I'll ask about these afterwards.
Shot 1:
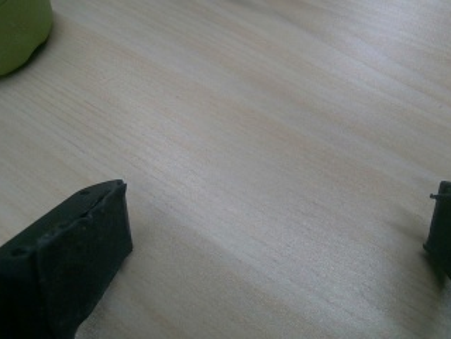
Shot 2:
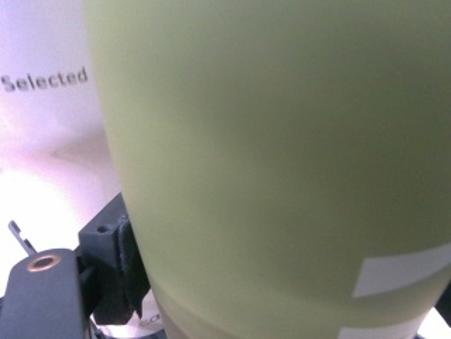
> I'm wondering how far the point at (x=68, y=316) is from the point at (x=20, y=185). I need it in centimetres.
About 5.7 cm
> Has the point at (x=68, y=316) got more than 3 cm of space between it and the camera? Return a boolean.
True
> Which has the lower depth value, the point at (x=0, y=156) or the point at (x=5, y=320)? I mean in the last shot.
The point at (x=5, y=320)
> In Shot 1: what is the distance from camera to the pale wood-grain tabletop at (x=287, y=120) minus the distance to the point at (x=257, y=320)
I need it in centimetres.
About 3.0 cm
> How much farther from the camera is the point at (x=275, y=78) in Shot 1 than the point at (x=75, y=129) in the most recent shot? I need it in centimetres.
3.9 cm
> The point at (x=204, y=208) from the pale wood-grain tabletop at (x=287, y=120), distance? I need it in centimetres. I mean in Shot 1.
About 4.7 cm
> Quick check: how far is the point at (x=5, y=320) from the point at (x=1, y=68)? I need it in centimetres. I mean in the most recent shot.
About 6.1 cm
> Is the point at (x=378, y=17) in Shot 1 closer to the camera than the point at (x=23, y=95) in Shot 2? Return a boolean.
False
